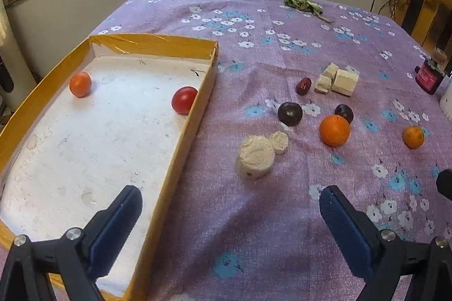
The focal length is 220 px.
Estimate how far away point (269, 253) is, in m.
0.154
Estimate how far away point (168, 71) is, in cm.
30.0
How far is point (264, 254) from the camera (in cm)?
15.3
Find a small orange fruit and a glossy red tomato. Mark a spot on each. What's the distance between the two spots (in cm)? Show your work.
Small orange fruit: pixel (334, 128), depth ≈ 21.1 cm
Glossy red tomato: pixel (182, 101), depth ≈ 23.5 cm
Offset in the image plane ≈ 16.2 cm
Depth offset = 23.5 − 21.1 = 2.4 cm
Total distance = √(offset in the image plane² + depth offset²) = √(16.2² + 2.4²) = 16.4 cm
